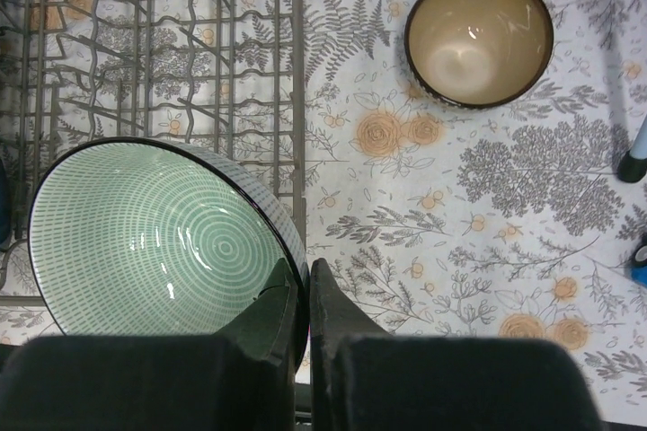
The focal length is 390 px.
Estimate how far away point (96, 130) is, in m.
0.39
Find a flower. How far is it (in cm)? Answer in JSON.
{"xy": [520, 327], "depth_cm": 34.0}
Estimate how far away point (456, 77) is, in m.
0.35
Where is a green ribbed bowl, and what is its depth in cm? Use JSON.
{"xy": [158, 249], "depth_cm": 17.8}
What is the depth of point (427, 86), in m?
0.30
